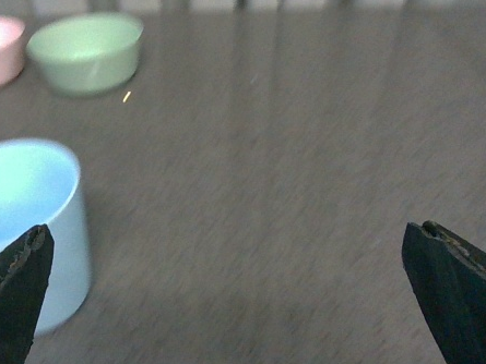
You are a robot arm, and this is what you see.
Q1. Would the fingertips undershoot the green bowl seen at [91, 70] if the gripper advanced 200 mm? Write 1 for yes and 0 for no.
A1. 1

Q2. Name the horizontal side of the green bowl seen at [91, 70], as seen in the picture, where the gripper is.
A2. right

